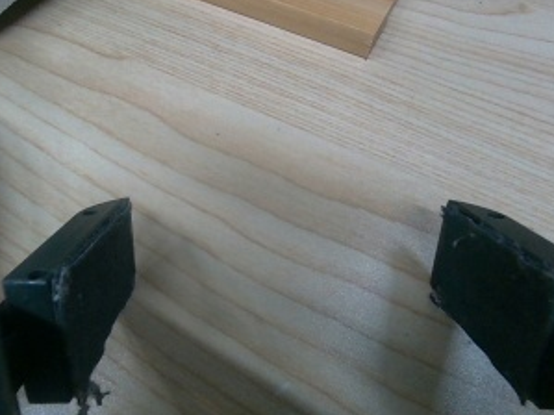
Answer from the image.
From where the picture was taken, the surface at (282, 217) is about 4.5 inches away.
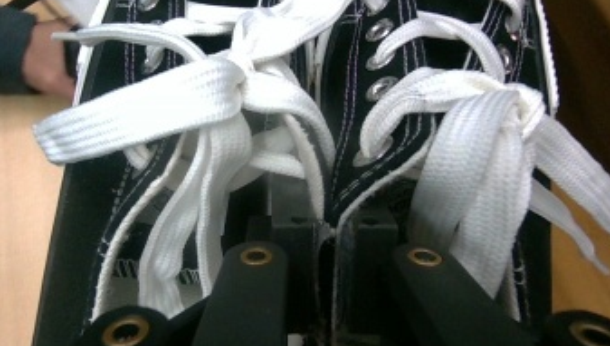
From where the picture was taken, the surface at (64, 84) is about 13.3 inches away.
